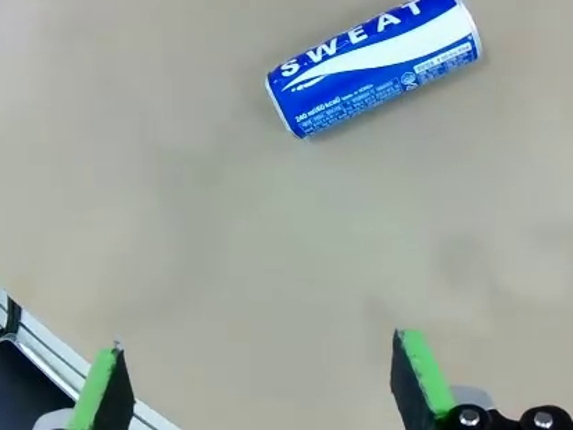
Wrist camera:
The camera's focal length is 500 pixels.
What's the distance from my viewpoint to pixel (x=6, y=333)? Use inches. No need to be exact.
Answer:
~25 in
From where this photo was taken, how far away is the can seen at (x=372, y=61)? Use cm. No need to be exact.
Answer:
~28 cm
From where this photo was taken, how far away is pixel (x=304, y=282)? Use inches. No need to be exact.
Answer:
~14 in
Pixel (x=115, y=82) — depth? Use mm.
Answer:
~404 mm
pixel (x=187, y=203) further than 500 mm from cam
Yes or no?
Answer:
No
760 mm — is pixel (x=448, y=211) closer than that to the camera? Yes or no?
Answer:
Yes
